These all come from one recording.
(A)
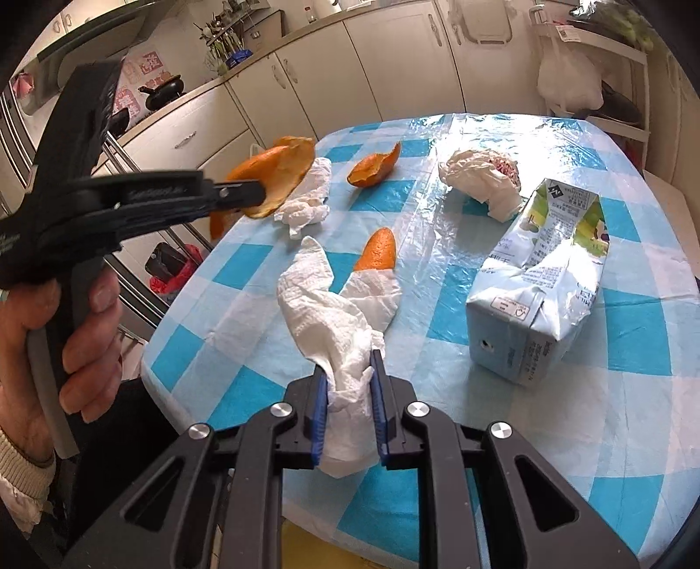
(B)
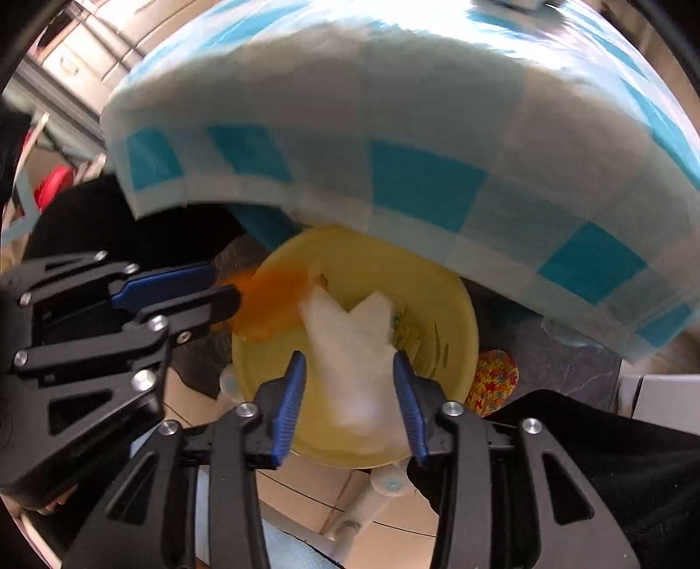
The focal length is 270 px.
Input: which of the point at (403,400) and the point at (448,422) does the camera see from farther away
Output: the point at (403,400)
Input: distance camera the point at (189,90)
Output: approximately 0.066 m
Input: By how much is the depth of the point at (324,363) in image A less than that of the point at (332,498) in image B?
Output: 0.283 m
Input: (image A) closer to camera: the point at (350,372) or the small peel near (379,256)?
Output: the point at (350,372)
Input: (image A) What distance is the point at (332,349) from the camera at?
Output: approximately 0.109 m
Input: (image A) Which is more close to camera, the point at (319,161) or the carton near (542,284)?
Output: the carton near (542,284)
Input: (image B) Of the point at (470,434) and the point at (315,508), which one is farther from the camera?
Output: the point at (315,508)
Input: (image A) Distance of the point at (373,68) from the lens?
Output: approximately 0.799 m
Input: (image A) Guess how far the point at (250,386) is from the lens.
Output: approximately 0.162 m
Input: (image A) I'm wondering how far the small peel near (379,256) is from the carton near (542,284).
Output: approximately 0.104 m
